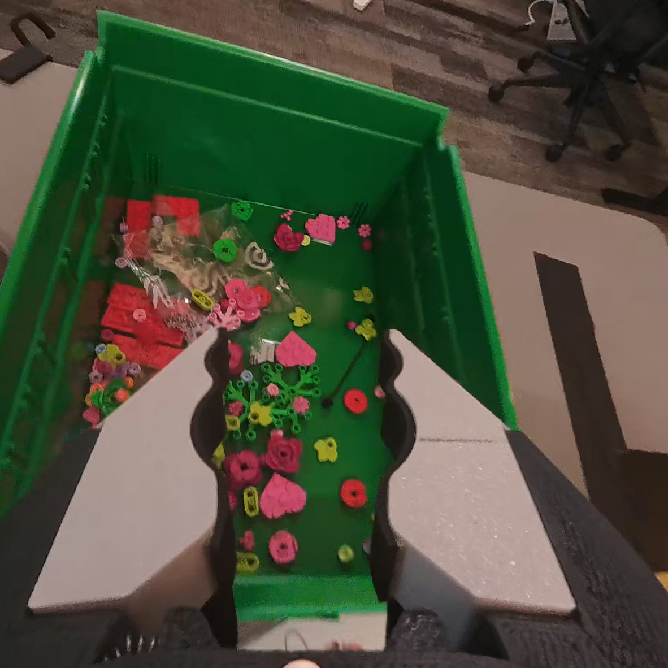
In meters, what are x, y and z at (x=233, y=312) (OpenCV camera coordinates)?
(-0.068, -0.013, 0.296)

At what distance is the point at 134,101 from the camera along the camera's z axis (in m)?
0.29

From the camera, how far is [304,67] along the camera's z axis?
287 millimetres

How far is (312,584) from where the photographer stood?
0.627 feet

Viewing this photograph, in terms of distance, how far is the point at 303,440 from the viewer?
0.896 feet

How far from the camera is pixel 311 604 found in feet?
0.61

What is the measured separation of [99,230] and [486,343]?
0.22 meters

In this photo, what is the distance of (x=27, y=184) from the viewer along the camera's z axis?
0.992 ft

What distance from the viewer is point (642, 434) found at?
0.37 metres

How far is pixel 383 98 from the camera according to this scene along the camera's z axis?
302mm

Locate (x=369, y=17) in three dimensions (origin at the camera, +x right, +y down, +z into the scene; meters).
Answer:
(0.143, -1.422, 2.229)

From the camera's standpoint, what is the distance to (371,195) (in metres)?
0.36

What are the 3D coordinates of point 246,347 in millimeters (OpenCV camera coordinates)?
(-58, 11, 291)
